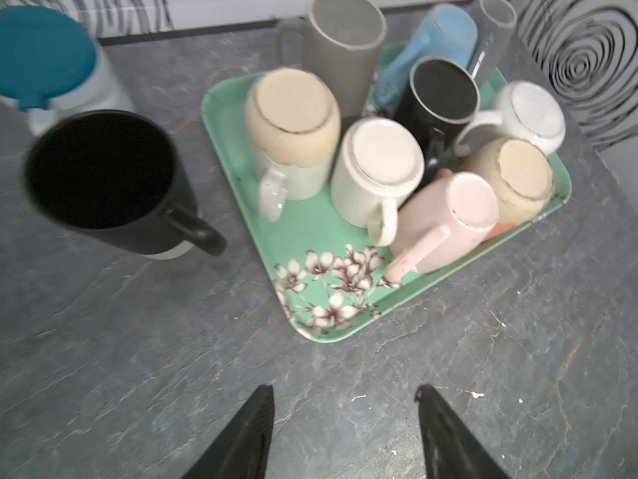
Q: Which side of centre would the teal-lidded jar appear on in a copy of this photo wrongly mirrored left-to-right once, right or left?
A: right
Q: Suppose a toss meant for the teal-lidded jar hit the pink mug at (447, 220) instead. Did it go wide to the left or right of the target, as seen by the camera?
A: right
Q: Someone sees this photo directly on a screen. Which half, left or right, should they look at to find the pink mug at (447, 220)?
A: right
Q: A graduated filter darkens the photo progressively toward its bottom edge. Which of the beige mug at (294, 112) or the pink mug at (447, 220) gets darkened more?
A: the pink mug
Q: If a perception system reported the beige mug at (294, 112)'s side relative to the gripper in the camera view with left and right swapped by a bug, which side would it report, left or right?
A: right
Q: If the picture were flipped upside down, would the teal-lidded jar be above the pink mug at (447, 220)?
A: no
